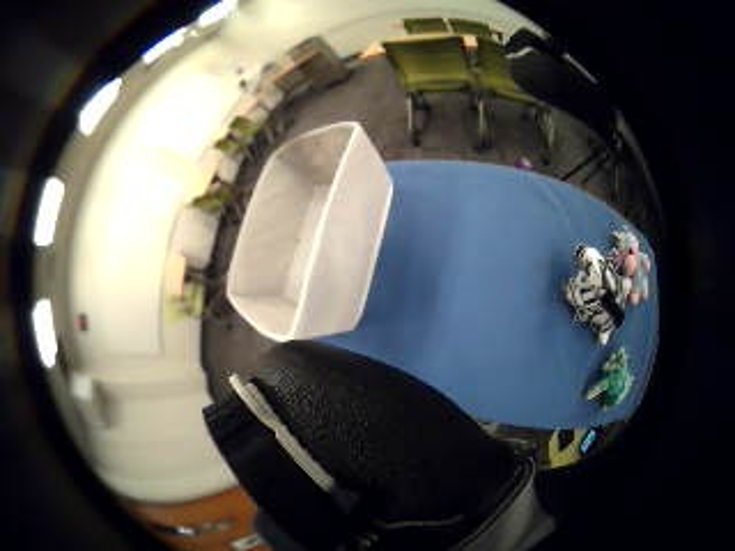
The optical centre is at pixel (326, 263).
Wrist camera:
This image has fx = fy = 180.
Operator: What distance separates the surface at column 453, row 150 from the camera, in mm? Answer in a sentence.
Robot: The range from the camera to the surface at column 453, row 150 is 943 mm.
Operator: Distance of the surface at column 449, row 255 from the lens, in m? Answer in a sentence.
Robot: From the viewpoint of this photo, the surface at column 449, row 255 is 0.269 m away.
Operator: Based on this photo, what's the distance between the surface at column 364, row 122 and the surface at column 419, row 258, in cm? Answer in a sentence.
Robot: The Euclidean distance from the surface at column 364, row 122 to the surface at column 419, row 258 measures 180.4 cm.
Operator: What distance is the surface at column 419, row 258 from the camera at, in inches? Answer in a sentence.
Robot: The surface at column 419, row 258 appears at a camera distance of 11.7 in.
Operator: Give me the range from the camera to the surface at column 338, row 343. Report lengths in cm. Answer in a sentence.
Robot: In this image, the depth of the surface at column 338, row 343 is roughly 34.6 cm.
